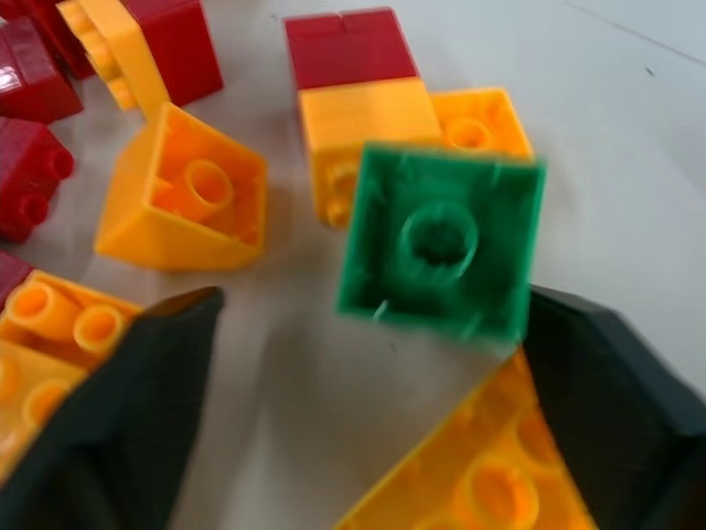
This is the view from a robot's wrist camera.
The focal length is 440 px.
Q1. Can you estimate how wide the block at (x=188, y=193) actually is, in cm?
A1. 3.9

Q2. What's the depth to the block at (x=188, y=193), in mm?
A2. 105

